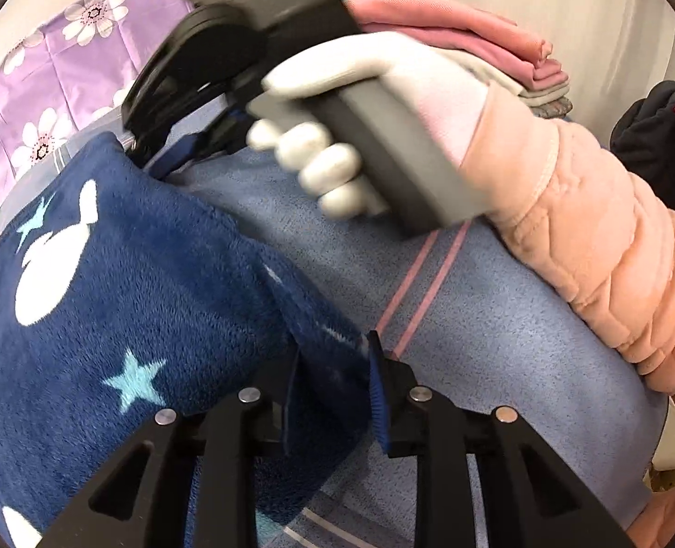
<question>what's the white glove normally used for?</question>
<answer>covering and protecting a hand</answer>
<question>What's the camera depth reading for the spot at (524, 355)? Use a full sentence.</question>
<answer>In camera coordinates, the spot at (524, 355) has a depth of 0.119 m.</answer>
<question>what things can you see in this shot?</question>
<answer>a navy fleece cloth with stars on it, a blue-grey bedspread, black grippers, a gloved hand with a peach sleeve, a stack of folded cloths and a purple floral fabric.</answer>
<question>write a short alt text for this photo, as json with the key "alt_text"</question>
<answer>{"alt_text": "black grippers holding a navy fleece cloth with stars over a blue-grey bedspread, with a gloved hand nearby"}</answer>
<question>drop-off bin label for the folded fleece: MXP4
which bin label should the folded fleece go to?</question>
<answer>bin MXP4</answer>
<question>The navy fleece garment seen at (123, 302) is how far from the camera? Use a full sentence.</question>
<answer>The distance from the camera to the navy fleece garment seen at (123, 302) is 0.090 m.</answer>
<question>i need the depth for the blue-grey bedspread seen at (502, 339)
Use a full sentence.</question>
<answer>Along the camera's viewing axis, the blue-grey bedspread seen at (502, 339) is 0.124 m out.</answer>
<question>What's the distance from my viewpoint to the spot at (540, 258)? Use a full sentence.</question>
<answer>The camera is separated from the spot at (540, 258) by 0.125 m.</answer>
